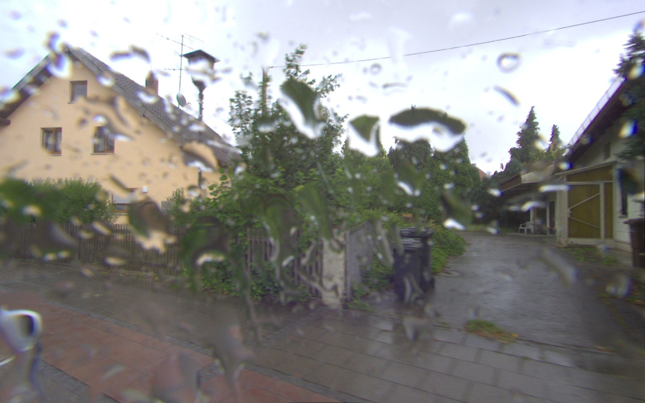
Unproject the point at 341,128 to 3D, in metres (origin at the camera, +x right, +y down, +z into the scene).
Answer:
(0.34, -1.41, 6.11)

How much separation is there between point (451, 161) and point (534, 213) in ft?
48.7

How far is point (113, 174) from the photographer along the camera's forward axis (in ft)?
47.7

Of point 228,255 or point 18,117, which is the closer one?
point 228,255

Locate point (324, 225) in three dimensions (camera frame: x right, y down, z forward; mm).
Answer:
(21, 267, 5258)

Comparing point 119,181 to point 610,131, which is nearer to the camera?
point 610,131

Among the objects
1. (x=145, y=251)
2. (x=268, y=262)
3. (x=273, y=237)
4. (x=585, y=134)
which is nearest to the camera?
(x=273, y=237)

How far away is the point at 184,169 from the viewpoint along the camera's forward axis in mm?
14109

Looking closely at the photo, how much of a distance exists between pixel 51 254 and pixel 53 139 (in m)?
9.40

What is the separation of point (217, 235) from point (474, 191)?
28.5 m

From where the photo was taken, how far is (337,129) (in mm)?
6184

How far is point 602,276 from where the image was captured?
19.6ft

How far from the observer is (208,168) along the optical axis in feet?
50.6

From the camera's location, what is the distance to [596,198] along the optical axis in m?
10.6

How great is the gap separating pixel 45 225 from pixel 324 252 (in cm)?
855

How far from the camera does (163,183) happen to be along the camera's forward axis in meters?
14.2

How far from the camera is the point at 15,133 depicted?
15.2 meters

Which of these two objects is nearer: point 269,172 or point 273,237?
point 273,237

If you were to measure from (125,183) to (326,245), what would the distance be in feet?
42.7

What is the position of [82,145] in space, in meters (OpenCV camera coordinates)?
(-10.77, -2.67, 14.74)

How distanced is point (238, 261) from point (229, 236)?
1.48 feet

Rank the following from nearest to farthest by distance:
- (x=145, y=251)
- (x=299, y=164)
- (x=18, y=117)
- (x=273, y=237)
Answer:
(x=273, y=237)
(x=299, y=164)
(x=145, y=251)
(x=18, y=117)

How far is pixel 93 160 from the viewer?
14665 mm
